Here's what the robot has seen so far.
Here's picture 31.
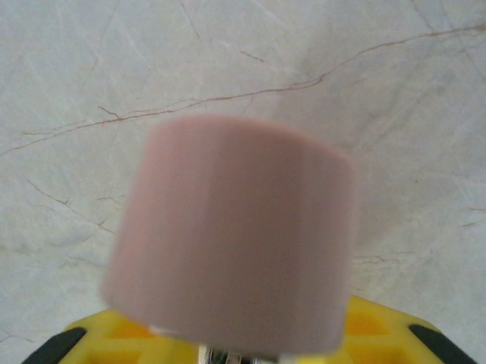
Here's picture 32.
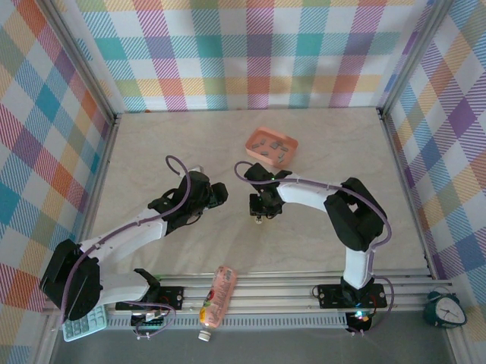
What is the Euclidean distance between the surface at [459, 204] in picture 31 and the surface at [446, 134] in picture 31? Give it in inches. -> 0.8 in.
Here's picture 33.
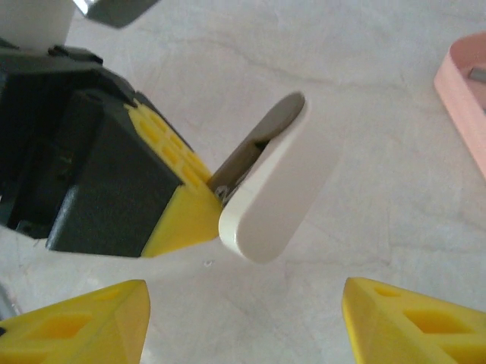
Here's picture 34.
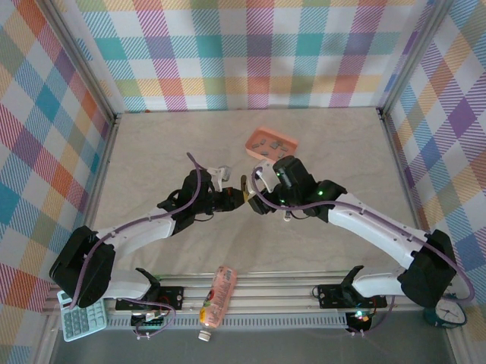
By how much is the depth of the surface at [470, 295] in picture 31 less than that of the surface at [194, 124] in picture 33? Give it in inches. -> 9.5 in.
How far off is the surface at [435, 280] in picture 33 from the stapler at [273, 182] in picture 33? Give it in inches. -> 8.9 in.
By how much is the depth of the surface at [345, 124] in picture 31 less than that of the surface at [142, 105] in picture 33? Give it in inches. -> 2.0 in.
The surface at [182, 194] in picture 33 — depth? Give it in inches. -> 4.3 in.
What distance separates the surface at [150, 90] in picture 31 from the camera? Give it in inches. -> 3.4 in.
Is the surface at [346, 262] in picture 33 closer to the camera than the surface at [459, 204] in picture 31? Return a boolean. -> False
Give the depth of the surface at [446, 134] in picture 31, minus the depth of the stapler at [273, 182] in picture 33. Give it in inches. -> -1.3 in.
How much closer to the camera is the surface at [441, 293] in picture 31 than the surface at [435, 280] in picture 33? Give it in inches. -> 6.5 in.
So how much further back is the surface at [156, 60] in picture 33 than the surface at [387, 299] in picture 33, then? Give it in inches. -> 11.5 in.
